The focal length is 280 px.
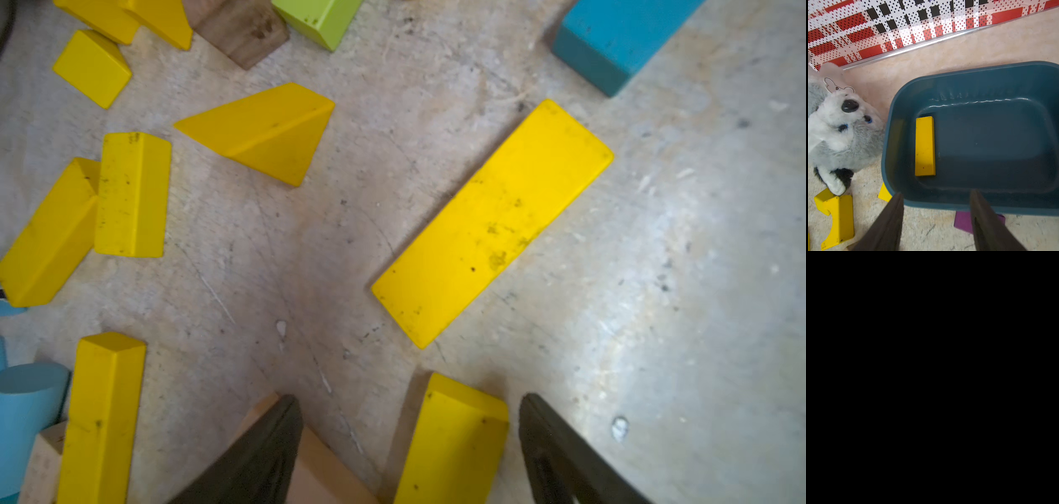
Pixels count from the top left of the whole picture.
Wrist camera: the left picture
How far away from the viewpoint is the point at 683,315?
94mm

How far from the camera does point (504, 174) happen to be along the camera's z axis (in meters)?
0.097

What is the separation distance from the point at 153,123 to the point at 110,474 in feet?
0.584

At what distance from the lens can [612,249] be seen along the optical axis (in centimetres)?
10.0

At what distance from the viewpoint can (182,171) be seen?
0.154 meters

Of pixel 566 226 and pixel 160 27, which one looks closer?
pixel 566 226

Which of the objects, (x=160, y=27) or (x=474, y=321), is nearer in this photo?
(x=474, y=321)

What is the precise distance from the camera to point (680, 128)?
9.6cm

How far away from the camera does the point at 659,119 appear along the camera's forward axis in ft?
0.320

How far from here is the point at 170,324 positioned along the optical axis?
0.504 feet

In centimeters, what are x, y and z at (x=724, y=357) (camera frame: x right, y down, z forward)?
(10.2, 3.2, 9.1)

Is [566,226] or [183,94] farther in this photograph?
[183,94]

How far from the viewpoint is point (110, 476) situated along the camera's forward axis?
14.7 cm

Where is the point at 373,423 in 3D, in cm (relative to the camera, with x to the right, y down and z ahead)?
(-1.5, 7.0, 12.2)

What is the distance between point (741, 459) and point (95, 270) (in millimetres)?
309

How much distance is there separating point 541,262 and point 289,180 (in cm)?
11.0
